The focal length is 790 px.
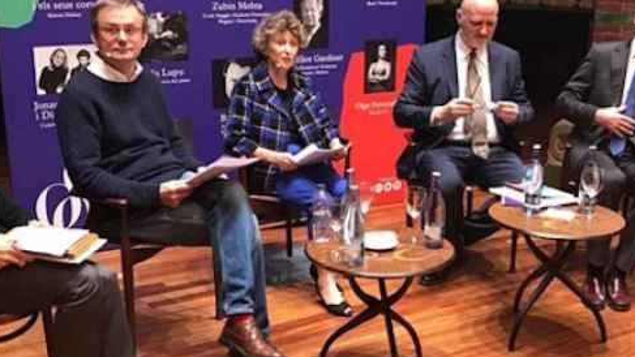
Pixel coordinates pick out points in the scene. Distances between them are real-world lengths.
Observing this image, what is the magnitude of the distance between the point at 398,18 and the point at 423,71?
88 cm

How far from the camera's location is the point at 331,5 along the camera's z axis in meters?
4.21

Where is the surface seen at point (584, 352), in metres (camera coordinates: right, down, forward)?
(1.00, 0.65, 3.02)

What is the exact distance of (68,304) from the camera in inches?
84.9

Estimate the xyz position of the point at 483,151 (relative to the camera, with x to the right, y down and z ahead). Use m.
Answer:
(0.75, -0.12, 3.61)

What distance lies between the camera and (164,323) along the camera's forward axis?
3.24 metres

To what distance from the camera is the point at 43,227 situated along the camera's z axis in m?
2.29

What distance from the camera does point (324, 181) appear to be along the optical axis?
3.45 meters

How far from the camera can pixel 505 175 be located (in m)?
3.57

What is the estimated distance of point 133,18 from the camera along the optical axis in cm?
277

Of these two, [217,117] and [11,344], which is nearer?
[11,344]

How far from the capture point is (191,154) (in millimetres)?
3177

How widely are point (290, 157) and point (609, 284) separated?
1.52 meters

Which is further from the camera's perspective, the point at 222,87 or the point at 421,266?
the point at 222,87

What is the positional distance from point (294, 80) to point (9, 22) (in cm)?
128

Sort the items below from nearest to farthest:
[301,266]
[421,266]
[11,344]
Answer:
[421,266] < [11,344] < [301,266]

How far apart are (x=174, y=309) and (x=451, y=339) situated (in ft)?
3.83

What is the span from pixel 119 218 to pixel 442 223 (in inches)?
45.2

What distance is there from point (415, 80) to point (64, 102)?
1645mm

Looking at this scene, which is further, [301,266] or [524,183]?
[301,266]

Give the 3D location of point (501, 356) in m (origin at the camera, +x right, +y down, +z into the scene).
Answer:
(0.68, 0.66, 2.98)

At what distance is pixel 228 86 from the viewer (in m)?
4.04

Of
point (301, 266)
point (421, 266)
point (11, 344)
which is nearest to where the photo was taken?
point (421, 266)
